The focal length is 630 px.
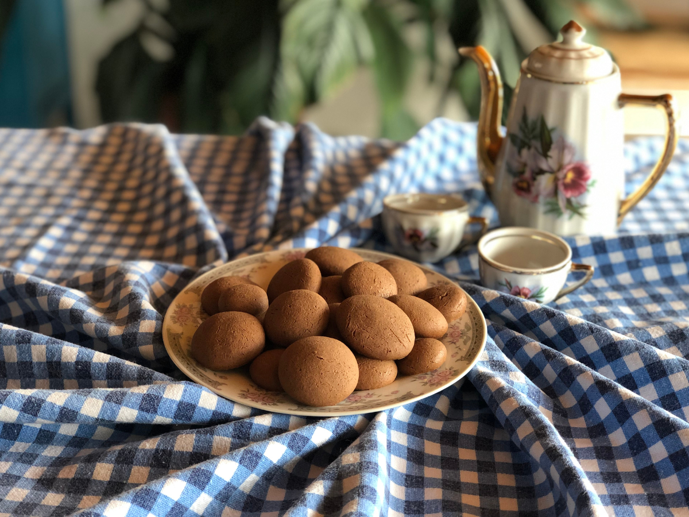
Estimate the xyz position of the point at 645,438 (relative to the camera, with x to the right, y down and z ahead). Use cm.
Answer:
(27, 16, 56)

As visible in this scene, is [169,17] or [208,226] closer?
[208,226]

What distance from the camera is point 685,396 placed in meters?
0.61

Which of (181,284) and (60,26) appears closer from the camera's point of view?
(181,284)

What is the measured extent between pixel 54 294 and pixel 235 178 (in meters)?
0.47

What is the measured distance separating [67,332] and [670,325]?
67cm

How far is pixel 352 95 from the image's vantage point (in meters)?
2.59

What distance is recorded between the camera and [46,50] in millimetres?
2512

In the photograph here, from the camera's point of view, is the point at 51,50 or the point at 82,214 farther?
the point at 51,50

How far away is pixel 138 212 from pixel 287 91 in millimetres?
1113

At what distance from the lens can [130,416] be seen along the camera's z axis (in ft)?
1.83

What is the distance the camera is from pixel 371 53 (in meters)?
2.03

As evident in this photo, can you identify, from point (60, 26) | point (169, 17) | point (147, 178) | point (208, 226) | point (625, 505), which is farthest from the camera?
point (60, 26)

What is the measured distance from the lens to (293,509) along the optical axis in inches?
18.7

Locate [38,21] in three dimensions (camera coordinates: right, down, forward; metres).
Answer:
(-1.19, -0.92, 2.45)

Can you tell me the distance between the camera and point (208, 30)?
6.77 ft

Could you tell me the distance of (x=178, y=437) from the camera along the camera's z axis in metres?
0.55

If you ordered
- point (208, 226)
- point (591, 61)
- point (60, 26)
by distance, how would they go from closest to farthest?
point (591, 61)
point (208, 226)
point (60, 26)

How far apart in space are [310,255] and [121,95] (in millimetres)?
1697

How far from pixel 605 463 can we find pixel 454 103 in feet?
6.92

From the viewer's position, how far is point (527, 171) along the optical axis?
0.81m

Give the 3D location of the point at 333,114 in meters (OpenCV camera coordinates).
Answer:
(-0.05, -0.60, 2.63)

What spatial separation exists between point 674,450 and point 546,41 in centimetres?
201
